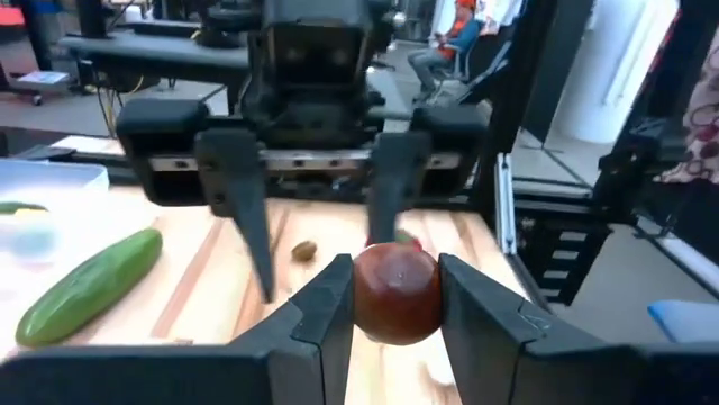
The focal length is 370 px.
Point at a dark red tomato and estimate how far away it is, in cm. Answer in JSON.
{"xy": [396, 294], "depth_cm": 9.4}
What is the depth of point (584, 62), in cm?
367.3
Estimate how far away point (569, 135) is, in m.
3.997
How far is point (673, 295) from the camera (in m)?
1.943
